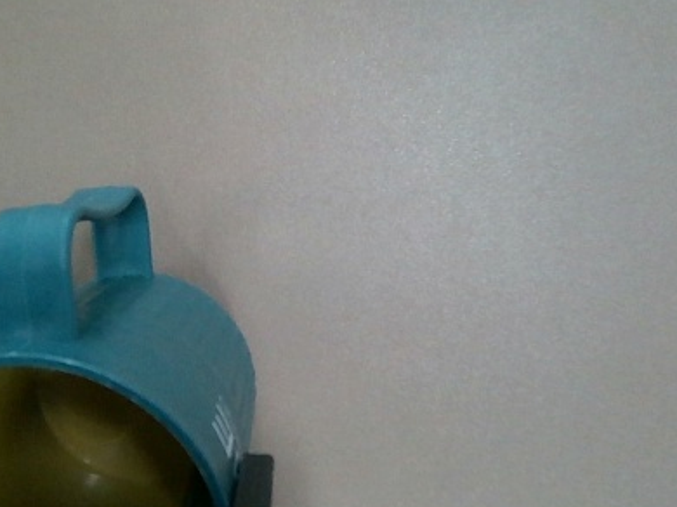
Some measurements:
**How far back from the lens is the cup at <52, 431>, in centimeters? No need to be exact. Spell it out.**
nineteen centimetres

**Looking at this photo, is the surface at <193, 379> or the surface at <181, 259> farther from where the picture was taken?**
the surface at <181, 259>

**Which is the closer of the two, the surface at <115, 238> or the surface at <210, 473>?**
the surface at <210, 473>

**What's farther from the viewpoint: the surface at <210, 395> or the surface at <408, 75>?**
the surface at <408, 75>

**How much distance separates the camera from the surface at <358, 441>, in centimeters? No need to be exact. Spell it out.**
twenty-three centimetres

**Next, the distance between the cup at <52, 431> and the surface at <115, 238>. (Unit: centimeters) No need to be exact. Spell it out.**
six centimetres

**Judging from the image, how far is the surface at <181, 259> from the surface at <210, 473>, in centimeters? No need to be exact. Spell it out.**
eleven centimetres

